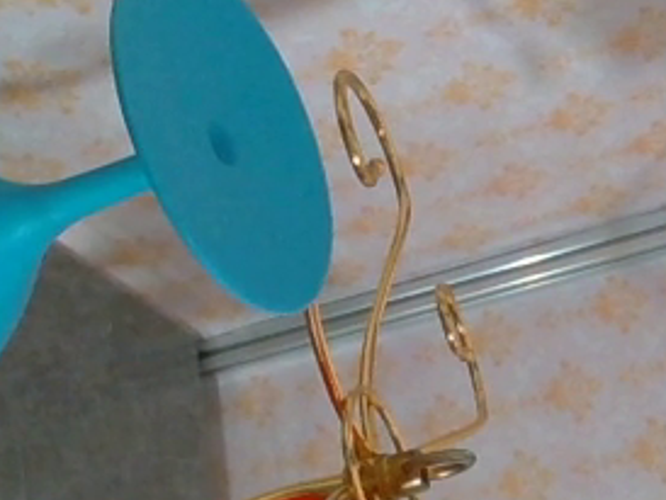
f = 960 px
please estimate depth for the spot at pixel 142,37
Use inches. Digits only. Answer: 7.1
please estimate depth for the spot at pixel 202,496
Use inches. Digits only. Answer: 34.1
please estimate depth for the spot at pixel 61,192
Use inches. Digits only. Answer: 8.3
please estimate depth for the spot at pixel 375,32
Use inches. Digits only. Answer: 24.2
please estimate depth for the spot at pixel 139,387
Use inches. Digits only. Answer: 32.4
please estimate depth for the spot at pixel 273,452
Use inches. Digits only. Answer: 37.3
